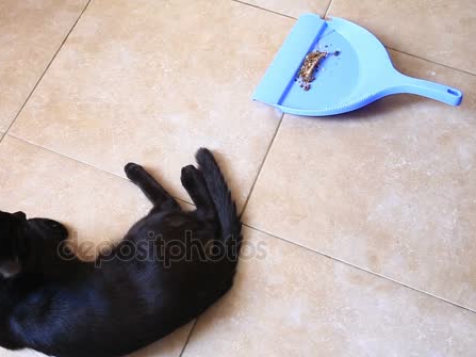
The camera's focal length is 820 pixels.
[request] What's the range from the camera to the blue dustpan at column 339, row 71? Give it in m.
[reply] Depth: 1.322 m.
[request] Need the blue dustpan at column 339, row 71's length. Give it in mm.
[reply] 310 mm end to end.
